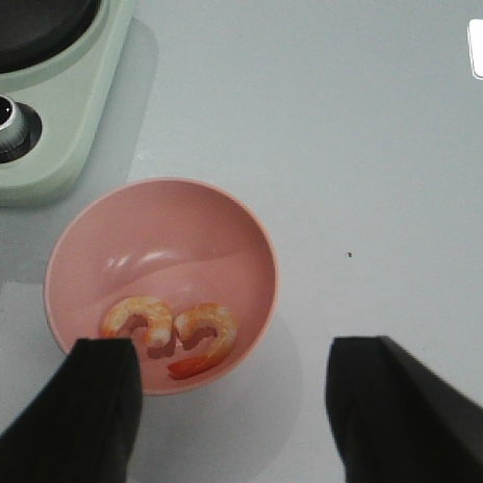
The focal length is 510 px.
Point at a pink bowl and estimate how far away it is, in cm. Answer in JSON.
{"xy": [175, 239], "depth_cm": 35.2}
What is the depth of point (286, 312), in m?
0.349
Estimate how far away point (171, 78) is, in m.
0.445
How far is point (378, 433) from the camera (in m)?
0.084
